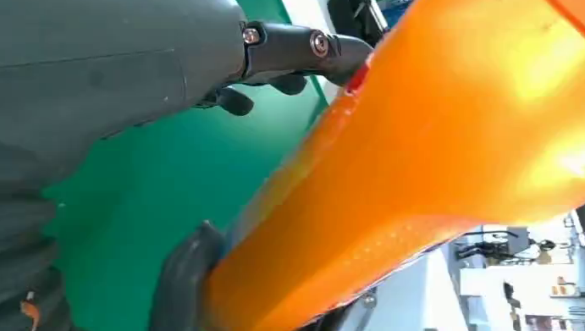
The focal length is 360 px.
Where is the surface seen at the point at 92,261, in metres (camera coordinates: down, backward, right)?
(0.086, -0.329, -0.180)

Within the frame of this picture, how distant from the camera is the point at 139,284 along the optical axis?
1.200 ft

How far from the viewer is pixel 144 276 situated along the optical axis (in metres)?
0.373

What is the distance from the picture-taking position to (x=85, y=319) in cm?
31.3

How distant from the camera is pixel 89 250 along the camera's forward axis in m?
0.327

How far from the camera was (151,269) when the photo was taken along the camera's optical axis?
38.2 centimetres

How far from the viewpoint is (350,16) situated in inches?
37.71

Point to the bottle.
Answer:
[469, 160]

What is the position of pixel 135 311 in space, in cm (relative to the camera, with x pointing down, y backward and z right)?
(14.4, -35.6, -15.5)

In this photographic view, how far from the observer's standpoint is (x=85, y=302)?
31.6 cm

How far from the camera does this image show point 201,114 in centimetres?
49.7
